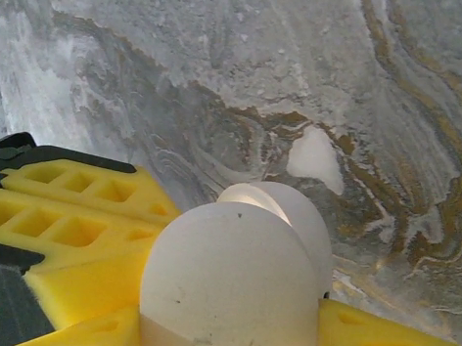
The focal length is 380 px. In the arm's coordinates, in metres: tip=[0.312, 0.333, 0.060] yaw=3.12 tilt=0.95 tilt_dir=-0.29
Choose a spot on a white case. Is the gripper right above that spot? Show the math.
White case: pixel (228, 296)
Going straight down, the gripper lands at: (227, 322)
Error right in the image ≈ 0.011 m
Error up in the image ≈ 0.014 m
Image right, in the arm's axes = (cos(yaw), sin(yaw)) = (cos(3.12), sin(3.12)) = (-1.000, 0.022)
Image up, in the arm's axes = (-sin(yaw), cos(yaw)) = (-0.022, -1.000)
Move = error right × image right + error up × image up = 0.011 × (-1.000, 0.022) + 0.014 × (-0.022, -1.000) = (-0.011, -0.014) m
Goal = tip + move = (0.312, 0.333) + (-0.011, -0.014) = (0.301, 0.319) m
Length of the move = √((-0.011)² + (-0.014)²) = 0.018 m
Lined up (within 0.02 m)? 0.018 < 0.02, so yes
